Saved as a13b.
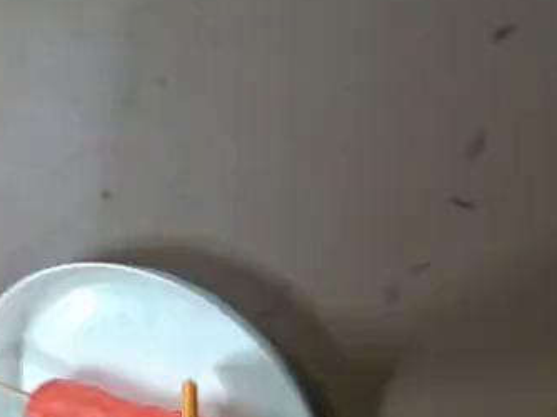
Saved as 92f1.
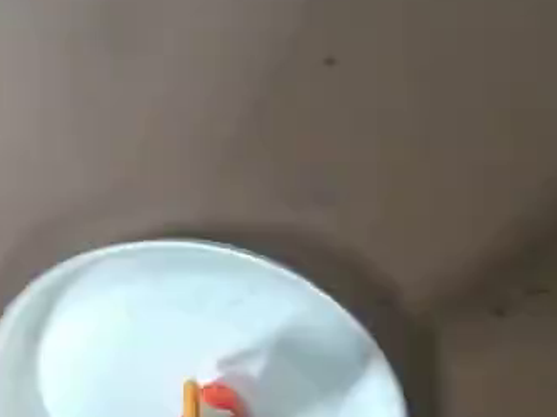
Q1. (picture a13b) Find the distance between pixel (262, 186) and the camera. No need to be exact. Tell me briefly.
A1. The estimated depth of pixel (262, 186) from the camera is 25 cm.

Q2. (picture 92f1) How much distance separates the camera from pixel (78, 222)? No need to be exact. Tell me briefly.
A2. Pixel (78, 222) sits 26 cm from the camera.

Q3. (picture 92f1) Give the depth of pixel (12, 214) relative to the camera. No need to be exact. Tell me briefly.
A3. In camera coordinates, pixel (12, 214) has a depth of 26 cm.

